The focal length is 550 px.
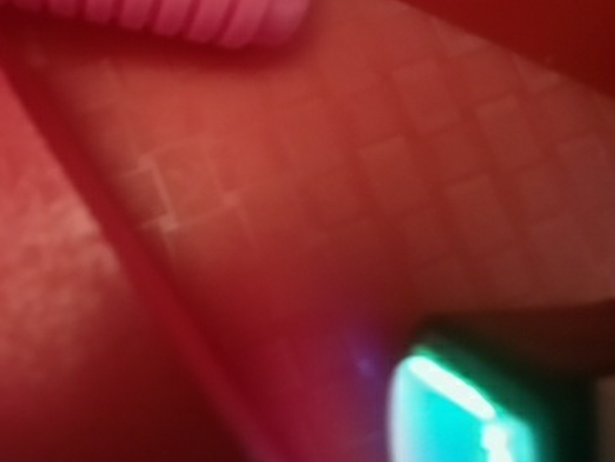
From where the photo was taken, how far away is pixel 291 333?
0.224 feet

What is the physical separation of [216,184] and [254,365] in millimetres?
23

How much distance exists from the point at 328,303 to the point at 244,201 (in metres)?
0.016

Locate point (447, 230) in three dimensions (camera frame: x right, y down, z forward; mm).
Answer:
(18, 0, 73)

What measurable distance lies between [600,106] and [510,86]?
0.042 feet

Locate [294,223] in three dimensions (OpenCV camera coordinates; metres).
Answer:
(-0.001, -0.001, 0.070)

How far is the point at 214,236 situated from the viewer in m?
0.068

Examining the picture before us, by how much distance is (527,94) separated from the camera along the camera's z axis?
0.076 meters

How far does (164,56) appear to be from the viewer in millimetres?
69

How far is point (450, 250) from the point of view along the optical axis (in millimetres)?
73

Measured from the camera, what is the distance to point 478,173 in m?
0.074

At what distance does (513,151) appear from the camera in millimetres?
75

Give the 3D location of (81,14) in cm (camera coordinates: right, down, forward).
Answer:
(-2.5, -2.4, 5.7)

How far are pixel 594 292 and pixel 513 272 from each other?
1.1 centimetres

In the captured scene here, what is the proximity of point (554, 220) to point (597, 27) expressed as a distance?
0.025 meters

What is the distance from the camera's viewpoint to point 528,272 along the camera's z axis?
0.243 feet

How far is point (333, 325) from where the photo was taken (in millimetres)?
69
